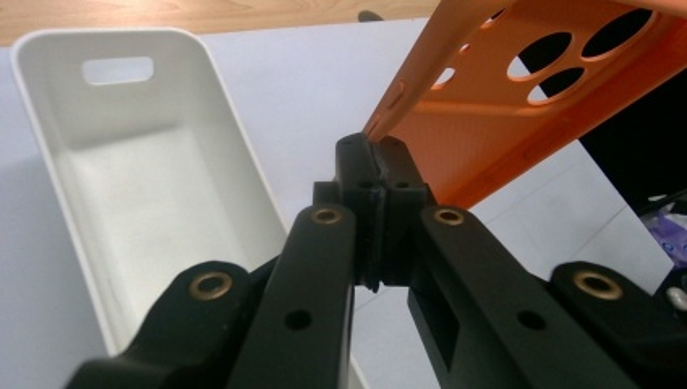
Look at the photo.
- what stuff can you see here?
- an orange phone case, a white plastic bin, black gripper fingers, a white surface, a strip of wood and some purple clutter at the right edge.
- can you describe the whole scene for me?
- a black gripper is reaching in from the bottom, with its fingertips closed at the edge of an orange phone case with camera cutouts. an empty white bin with a handle slot sits to the left on a white surface. there's light wood along the top and a dark area with some purple clutter on the right.
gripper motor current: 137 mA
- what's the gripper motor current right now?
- it's 137 mA
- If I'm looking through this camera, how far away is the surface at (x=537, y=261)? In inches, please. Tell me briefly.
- I'd estimate 16 in.
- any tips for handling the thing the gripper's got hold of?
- grip it gently by one thin edge so it doesn't bend or slip out.
